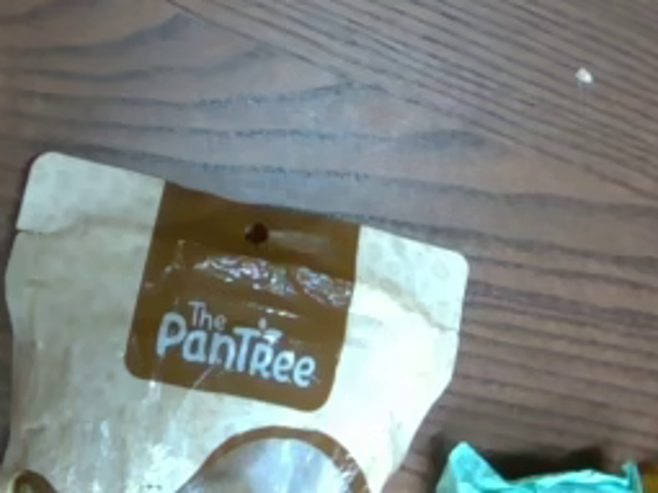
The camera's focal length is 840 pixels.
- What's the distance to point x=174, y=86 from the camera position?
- About 28.5 centimetres
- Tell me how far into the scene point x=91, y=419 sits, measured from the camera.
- About 25.6 centimetres
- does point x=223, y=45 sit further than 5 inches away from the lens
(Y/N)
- Y
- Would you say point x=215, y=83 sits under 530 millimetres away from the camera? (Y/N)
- Y
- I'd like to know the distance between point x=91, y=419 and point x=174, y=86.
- About 11.5 centimetres
